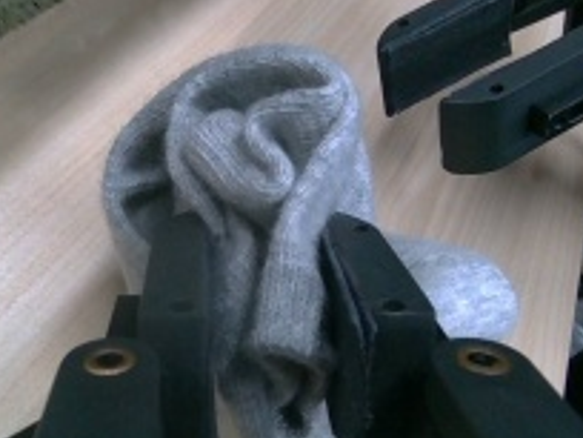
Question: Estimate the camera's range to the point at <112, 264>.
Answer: 14.0 centimetres

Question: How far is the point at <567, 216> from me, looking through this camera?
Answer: 27.5 centimetres

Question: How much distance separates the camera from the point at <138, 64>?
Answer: 17.2 centimetres

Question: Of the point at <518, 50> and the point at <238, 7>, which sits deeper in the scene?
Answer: The point at <518, 50>

